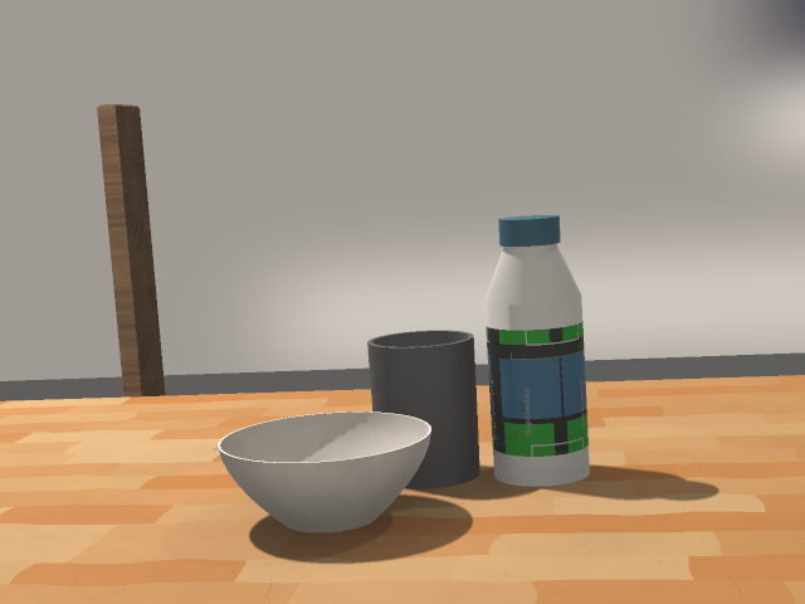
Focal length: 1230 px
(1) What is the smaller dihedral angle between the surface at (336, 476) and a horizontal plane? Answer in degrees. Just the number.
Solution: 69
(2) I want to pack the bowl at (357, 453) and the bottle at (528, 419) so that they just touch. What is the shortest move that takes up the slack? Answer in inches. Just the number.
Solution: 2
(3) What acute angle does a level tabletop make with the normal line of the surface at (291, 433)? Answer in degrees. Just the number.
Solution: 21
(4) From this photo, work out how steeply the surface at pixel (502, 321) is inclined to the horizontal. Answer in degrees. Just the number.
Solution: 90
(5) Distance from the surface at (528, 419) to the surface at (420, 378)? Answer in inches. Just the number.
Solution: 2
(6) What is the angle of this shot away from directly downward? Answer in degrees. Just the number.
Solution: 83
